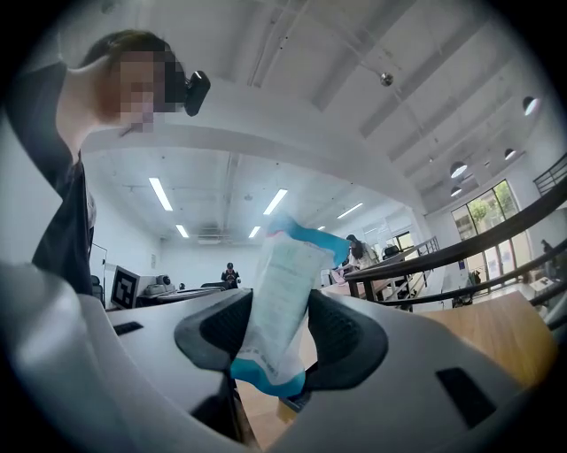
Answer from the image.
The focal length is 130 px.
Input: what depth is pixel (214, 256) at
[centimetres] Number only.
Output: 589.1
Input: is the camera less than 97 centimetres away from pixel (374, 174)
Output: no
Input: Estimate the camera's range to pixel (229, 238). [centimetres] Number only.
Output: 607.0
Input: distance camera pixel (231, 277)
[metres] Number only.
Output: 3.721
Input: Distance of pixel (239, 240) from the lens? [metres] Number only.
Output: 6.321
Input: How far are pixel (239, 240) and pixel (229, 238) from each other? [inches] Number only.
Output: 20.5
